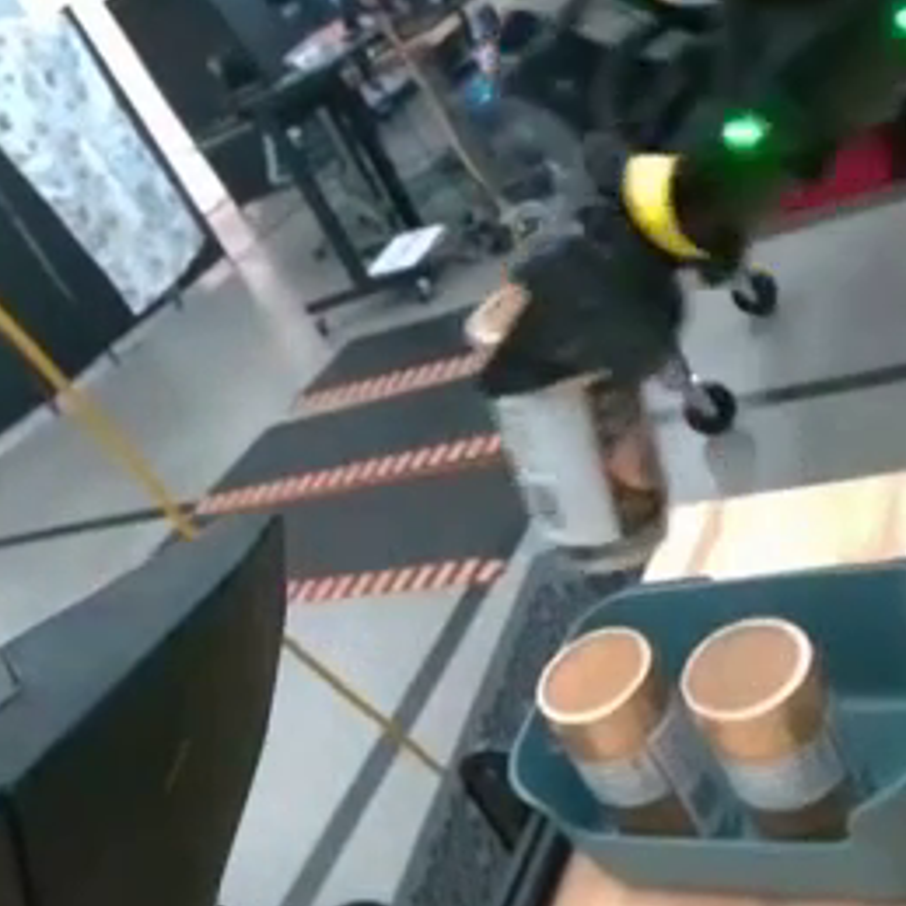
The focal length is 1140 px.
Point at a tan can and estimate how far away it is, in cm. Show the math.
Position in the image: (753, 680)
Edges: (735, 623), (797, 838)
Apparent span = √((797 − 735)² + (838 − 623)²) = 224 px
True span ≈ 9.3 cm
Distance from the camera = focal length × true span ÷ apparent span = 1140 × 9.3 ÷ 224 = 47.3 cm
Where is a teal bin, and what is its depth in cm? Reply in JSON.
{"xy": [844, 603], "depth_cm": 55.6}
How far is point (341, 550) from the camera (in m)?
2.844
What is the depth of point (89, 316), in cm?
520.0
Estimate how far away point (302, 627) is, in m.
2.626
